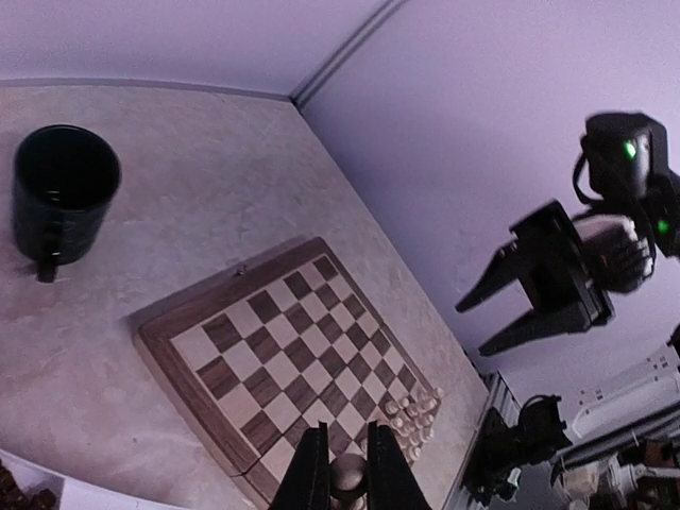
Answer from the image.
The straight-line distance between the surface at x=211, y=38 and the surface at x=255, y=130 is 17.0 cm.
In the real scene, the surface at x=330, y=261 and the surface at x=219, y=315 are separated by 19.4 cm, point to point.
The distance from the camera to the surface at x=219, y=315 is 32.7 cm.
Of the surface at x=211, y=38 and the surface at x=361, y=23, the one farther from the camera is the surface at x=361, y=23.
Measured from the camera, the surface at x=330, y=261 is 48.9 cm away.
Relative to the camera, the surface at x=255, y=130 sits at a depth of 58.3 cm.
